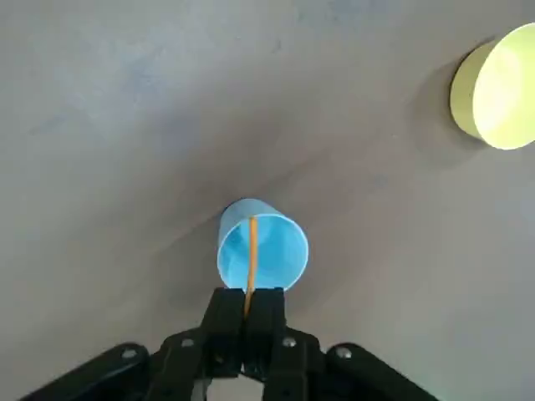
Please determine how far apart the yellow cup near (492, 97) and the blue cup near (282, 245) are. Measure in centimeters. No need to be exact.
29 cm.
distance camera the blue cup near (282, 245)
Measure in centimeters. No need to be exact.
31 cm.
